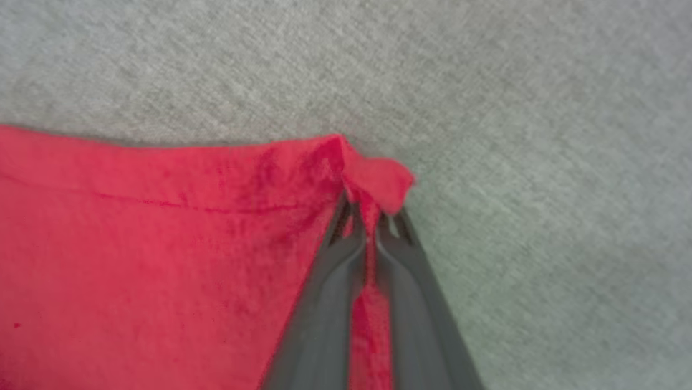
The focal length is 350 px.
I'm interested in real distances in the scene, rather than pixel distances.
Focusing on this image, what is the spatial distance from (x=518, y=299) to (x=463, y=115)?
0.060 m

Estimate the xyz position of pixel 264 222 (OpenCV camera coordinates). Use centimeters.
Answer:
(-2.3, 0.7, 9.9)

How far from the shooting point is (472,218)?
0.332 feet

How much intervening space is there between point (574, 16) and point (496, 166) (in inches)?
1.85

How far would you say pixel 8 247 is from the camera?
0.102 m

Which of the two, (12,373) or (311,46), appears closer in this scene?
(311,46)

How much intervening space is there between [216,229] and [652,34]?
13.8 centimetres

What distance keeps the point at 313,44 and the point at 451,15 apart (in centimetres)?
3.8

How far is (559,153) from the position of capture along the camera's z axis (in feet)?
0.319

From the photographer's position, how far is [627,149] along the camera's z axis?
0.320 feet

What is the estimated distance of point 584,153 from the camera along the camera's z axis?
97 millimetres

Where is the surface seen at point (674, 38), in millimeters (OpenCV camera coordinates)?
(97, -46, 91)

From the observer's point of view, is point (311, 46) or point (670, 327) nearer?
point (311, 46)

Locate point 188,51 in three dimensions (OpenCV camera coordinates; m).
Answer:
(-0.042, -0.038, 0.091)

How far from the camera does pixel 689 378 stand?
11.7 cm

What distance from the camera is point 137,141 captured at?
97mm

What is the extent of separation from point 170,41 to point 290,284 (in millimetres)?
73

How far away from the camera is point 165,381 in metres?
0.112

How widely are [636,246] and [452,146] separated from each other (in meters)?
0.069

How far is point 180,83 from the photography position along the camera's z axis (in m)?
0.093
